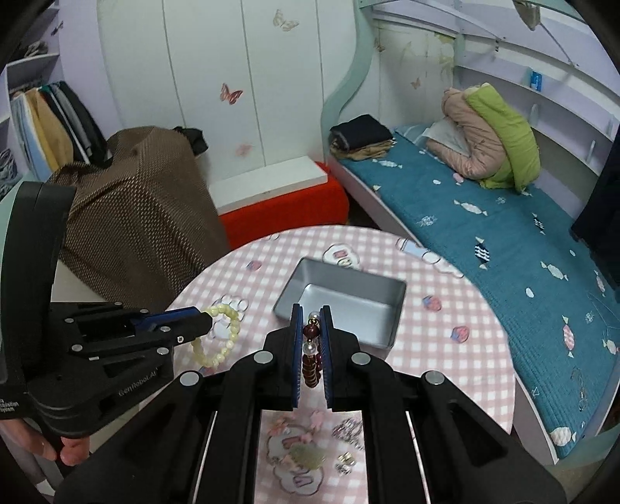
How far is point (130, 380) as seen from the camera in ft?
0.23

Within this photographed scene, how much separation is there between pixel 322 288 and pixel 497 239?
844 millimetres

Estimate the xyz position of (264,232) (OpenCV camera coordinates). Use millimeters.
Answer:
(-235, -103, 1243)

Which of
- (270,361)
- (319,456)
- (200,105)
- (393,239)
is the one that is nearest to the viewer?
(270,361)

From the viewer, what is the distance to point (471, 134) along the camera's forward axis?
0.94 m

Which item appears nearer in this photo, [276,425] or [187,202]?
[276,425]

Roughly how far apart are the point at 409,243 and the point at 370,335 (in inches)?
7.70

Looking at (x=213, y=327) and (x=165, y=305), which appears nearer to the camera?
(x=213, y=327)

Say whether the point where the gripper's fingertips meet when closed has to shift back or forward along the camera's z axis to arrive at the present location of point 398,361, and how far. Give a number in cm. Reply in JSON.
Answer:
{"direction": "forward", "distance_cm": 14.4}

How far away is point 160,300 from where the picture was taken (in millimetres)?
738

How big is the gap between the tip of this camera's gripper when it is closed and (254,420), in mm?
81

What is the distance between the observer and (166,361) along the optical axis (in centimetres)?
9.8

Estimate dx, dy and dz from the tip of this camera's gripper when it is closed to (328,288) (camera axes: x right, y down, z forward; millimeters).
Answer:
(28, 18, 227)

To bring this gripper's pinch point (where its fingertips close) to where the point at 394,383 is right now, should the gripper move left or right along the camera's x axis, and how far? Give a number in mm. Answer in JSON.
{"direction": "right", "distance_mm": 24}

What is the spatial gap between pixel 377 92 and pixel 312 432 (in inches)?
65.02

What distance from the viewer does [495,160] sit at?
34.25 inches

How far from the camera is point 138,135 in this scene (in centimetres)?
73.4

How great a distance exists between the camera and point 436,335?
0.946 feet

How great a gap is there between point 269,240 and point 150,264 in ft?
1.53

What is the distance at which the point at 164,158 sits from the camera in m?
0.64

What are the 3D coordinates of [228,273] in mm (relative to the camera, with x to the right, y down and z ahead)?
(-145, 37, 408)

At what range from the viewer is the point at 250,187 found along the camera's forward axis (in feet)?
4.00

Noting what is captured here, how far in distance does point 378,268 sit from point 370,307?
0.248ft

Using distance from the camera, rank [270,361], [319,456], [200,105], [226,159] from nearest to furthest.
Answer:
[270,361], [319,456], [200,105], [226,159]

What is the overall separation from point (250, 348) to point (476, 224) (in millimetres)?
963

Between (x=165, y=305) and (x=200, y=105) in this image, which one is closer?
(x=165, y=305)

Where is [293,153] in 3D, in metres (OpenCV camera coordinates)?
(-0.097, -0.607, 1.388)
